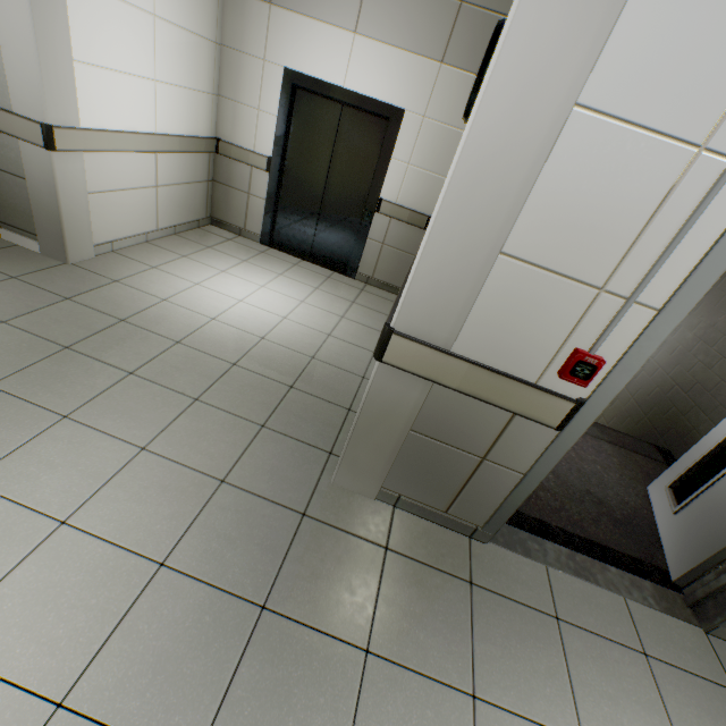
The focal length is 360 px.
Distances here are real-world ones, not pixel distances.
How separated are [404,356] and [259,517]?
1.18m

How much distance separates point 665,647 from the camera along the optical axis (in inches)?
80.2

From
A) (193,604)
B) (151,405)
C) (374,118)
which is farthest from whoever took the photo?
(374,118)

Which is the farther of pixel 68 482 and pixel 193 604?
pixel 68 482

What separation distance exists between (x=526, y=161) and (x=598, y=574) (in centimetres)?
248

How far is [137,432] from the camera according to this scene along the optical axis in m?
2.17

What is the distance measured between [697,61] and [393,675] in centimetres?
244

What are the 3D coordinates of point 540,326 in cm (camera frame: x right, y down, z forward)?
(76, -16, 154)

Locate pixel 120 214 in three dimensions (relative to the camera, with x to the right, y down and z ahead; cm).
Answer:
(-255, -156, 382)

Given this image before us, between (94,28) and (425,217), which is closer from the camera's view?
(94,28)

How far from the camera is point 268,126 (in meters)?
4.59

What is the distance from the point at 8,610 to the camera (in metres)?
1.38

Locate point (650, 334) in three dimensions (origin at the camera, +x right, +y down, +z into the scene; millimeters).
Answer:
(1145, -115, 1445)

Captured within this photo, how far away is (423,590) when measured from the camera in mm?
1902

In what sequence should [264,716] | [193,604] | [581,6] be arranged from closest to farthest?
[581,6] → [264,716] → [193,604]

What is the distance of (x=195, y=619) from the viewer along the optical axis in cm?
152

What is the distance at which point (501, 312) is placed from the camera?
1553 millimetres

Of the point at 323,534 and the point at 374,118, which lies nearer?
the point at 323,534

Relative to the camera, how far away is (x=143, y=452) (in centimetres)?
208

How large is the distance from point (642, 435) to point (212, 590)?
4.80 metres

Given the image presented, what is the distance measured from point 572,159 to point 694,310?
4.36 metres

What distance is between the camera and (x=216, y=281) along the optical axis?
13.1 ft

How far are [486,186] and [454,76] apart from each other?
3.64 metres
